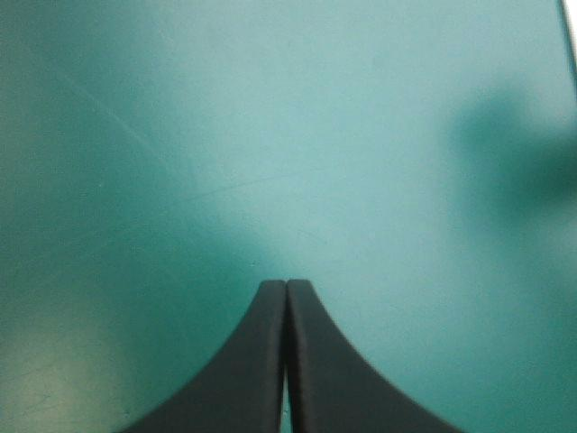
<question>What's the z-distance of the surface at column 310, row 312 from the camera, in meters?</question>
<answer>0.10 m.</answer>
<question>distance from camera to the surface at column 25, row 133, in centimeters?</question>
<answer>27 cm.</answer>
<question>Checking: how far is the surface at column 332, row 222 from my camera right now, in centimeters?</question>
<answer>28 cm.</answer>
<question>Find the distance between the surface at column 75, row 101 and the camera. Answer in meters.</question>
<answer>0.27 m.</answer>
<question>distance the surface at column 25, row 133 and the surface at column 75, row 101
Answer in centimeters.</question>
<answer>3 cm.</answer>
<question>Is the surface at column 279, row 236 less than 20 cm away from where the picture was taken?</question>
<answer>No.</answer>
